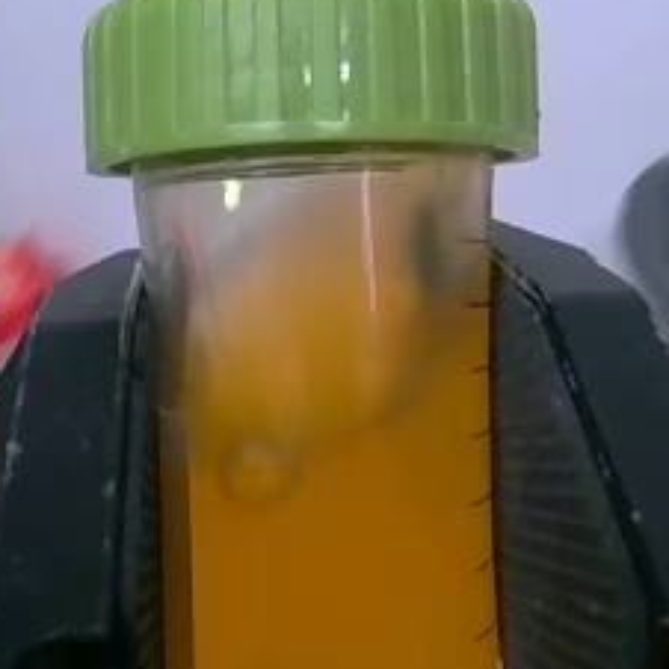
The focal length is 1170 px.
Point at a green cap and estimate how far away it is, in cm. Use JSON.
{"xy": [270, 54], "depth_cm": 7.6}
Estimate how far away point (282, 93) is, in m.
0.08
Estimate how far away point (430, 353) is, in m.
0.08
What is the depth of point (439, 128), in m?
0.08
